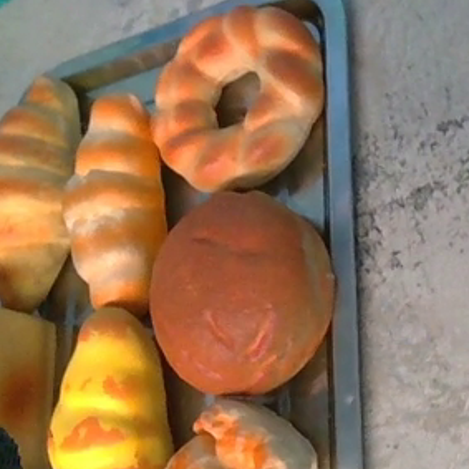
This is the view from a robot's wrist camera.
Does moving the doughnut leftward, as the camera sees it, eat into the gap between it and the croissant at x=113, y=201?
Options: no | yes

yes

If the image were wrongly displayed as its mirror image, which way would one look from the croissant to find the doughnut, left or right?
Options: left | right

left

